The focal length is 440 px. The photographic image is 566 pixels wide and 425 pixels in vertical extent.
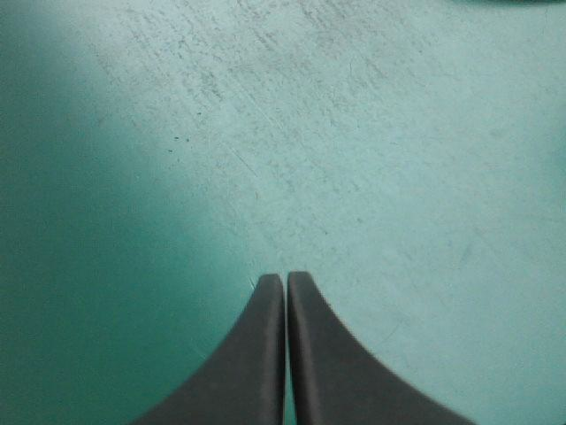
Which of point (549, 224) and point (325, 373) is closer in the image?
point (325, 373)

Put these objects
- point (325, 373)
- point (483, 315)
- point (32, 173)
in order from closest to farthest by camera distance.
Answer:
point (325, 373) < point (483, 315) < point (32, 173)

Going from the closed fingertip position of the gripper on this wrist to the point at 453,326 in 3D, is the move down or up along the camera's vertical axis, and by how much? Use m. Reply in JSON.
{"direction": "down", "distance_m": 0.049}

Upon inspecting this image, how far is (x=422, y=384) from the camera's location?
25.0 centimetres

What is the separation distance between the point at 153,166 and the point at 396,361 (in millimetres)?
223

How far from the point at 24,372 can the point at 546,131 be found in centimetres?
38.6

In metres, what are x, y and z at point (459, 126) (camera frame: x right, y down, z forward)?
(0.131, -0.047, 0.321)

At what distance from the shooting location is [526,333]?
9.97 inches

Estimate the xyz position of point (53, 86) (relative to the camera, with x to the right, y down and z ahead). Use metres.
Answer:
(-0.205, -0.095, 0.401)

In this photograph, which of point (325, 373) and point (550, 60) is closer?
point (325, 373)

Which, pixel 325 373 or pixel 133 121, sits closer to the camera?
pixel 325 373

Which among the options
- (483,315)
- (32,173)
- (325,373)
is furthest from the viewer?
(32,173)

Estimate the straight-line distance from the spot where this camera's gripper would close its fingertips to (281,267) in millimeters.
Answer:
173

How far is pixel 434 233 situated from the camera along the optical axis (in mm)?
287

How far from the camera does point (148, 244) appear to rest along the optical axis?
1.031 feet

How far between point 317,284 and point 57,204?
0.693 ft

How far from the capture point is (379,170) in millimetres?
314

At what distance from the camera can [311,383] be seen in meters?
0.07

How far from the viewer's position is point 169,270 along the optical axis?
30.3 centimetres

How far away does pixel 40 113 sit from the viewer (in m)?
0.39

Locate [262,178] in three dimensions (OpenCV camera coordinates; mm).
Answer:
(-13, -9, 325)

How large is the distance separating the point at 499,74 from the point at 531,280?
158mm

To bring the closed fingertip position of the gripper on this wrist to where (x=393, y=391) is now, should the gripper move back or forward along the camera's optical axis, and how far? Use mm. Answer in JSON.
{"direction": "back", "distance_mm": 55}

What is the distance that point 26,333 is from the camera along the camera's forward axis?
298 millimetres

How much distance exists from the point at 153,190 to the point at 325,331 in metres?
0.27

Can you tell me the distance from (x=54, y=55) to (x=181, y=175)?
20.0 centimetres

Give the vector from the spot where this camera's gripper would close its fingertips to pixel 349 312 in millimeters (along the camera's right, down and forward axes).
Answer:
(42, 44, 153)
